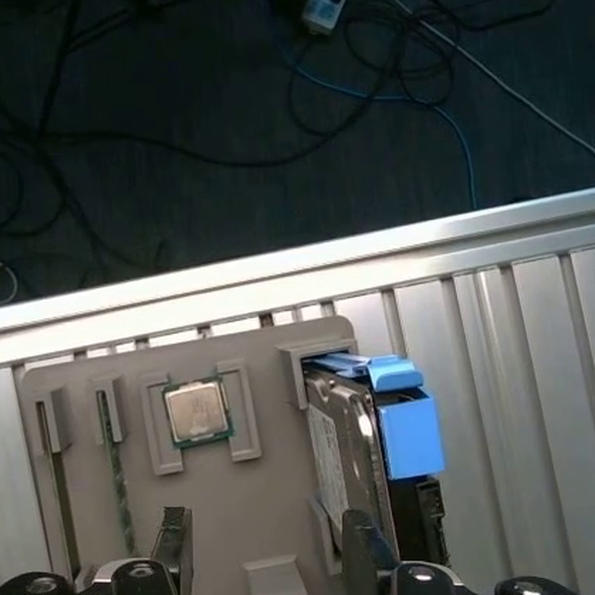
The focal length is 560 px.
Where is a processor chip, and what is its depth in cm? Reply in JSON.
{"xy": [198, 409], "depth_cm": 33.6}
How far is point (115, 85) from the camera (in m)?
1.195
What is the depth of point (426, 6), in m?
1.216
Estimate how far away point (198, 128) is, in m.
1.196
